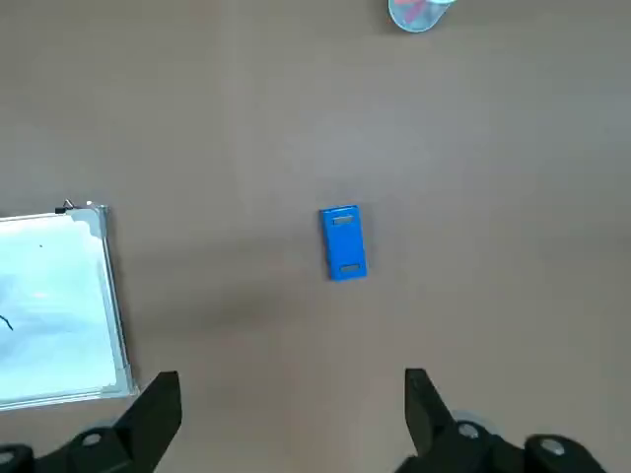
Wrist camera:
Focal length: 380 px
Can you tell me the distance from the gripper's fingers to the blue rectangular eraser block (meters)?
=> around 0.412 meters
